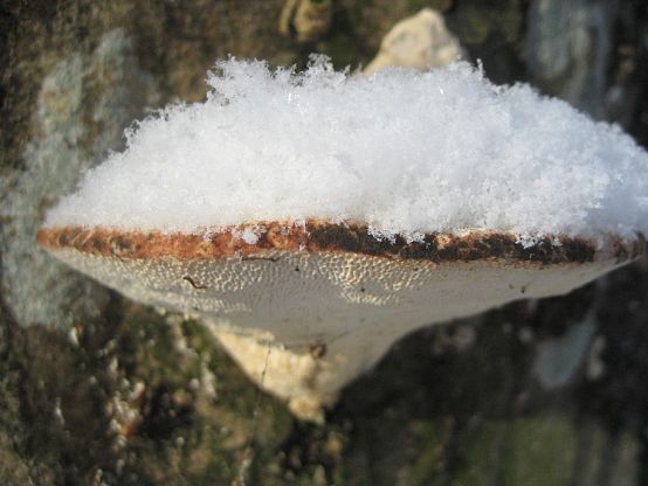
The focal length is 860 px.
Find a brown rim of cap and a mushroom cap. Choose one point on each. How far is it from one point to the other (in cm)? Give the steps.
Brown rim of cap: at (337, 243), depth ≈ 12.1 cm
Mushroom cap: at (329, 272), depth ≈ 12.9 cm
Gap in the image plane ≈ 0.4 cm
Depth gap = 12.9 - 12.1 = 0.8 cm
Total distance = sqrt(gap in the image plane^2 + depth gap^2) = sqrt(0.4^2 + 0.8^2) = 0.9 cm
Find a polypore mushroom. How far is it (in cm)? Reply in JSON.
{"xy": [352, 214], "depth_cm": 12.5}
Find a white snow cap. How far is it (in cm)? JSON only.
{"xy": [373, 160], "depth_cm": 12.8}
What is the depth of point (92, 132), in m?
0.175
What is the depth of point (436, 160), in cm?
13.1
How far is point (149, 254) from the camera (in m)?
0.128
